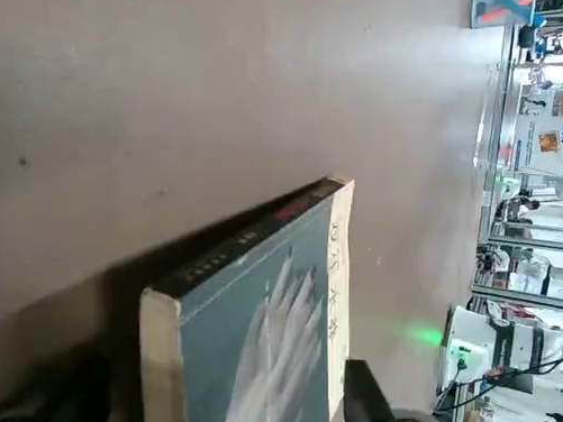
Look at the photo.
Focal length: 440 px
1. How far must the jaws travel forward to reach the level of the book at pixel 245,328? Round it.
1cm forward.
